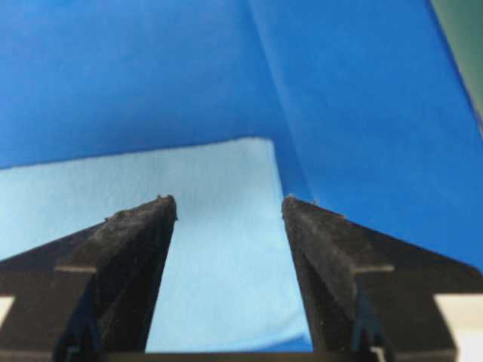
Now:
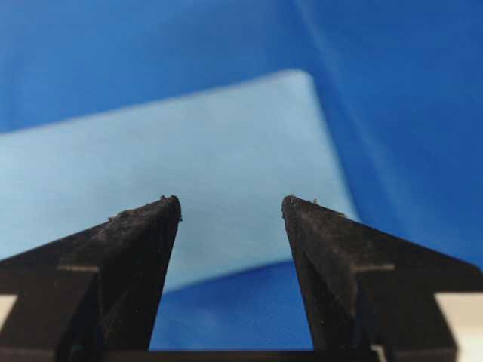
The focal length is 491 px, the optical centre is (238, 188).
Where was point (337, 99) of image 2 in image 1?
[293, 171]
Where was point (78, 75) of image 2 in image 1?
[14, 112]
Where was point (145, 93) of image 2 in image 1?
[89, 143]
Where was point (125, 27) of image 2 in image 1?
[71, 56]
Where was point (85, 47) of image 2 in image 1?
[23, 76]
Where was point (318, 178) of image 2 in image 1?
[267, 262]
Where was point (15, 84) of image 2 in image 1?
out of view
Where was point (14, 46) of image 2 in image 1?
out of view
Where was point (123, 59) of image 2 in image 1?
[67, 97]
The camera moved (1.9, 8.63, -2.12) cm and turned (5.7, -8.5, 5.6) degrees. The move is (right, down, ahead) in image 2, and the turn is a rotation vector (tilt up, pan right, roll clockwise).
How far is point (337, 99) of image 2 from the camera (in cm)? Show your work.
In image 1: (293, 171)
Lens distortion: small
Without the rotation = (293, 171) rotated by (-5.7, 8.5, -5.6) degrees = (369, 211)
Disparity in y = 211 − 99 = 112 px
Pixels from centre = 211 − 188 = 23 px
Depth = (focal length × move down − pixels from centre × move ahead) ÷ disparity = (491 × 8.63 − 23 × (-2.12)) ÷ 112 = (4237.33 − (-48.76)) ÷ 112 = 4286.09 ÷ 112 = 38.3 cm
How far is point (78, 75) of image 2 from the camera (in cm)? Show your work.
In image 1: (14, 112)
Lens distortion: small
Without the rotation = (14, 112) rotated by (-5.7, 8.5, -5.6) degrees = (95, 182)
Disparity in y = 182 − 75 = 107 px
Pixels from centre = 182 − 188 = -6 px
Depth = (focal length × move down − pixels from centre × move ahead) ÷ disparity = (491 × 8.63 − (-6) × (-2.12)) ÷ 107 = (4237.33 − 12.72) ÷ 107 = 4224.61 ÷ 107 = 39.5 cm
